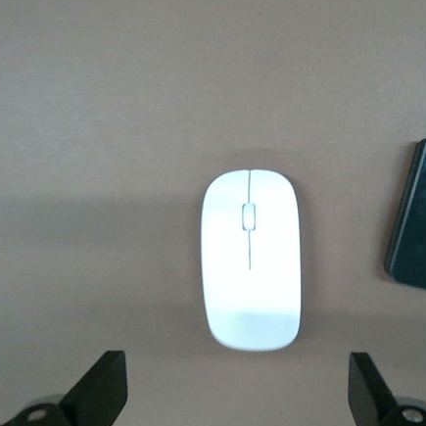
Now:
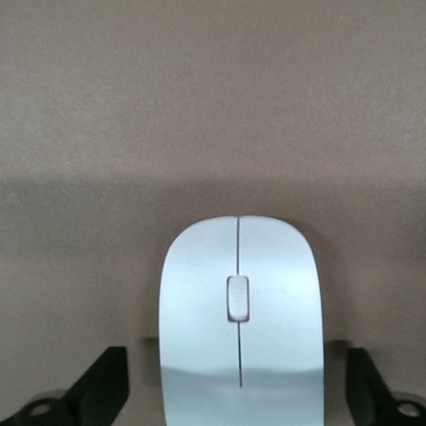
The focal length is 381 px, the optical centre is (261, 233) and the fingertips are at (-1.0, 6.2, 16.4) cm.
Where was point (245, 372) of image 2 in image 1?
[252, 261]
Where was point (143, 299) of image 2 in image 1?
[190, 228]
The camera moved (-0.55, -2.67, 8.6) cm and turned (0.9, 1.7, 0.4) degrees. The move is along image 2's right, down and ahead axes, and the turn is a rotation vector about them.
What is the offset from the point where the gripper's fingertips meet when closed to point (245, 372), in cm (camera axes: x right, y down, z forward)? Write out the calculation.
In image 1: (252, 261)
Lens distortion: small
Corrected for the turn = (252, 261) rotated by (-0.9, -1.7, -0.4) degrees = (241, 267)
Disparity in y = 267 - 372 = -105 px
Pixels from centre = 267 - 233 = 34 px
Depth = (focal length * move down - pixels from centre * move ahead) / disparity = (381 * (-2.67) - 34 * 8.6) / (-105) = (-1017.27 - 292.4) / (-105) = -1309.67 / (-105) = 12.5 cm
Right of the camera = (x - centre x) * depth / focal length = (245 - 261) * 12.5 / 381 = -0.5 cm
Down from the camera = (y - centre y) * depth / focal length = (372 - 233) * 12.5 / 381 = 4.6 cm
Offset = (right, down, depth) - fingertips = (-0.5, 4.6, 12.5) - (-1.0, 6.2, 16.4) = (0.5, -1.6, -3.9) cm
Between the fingers? no
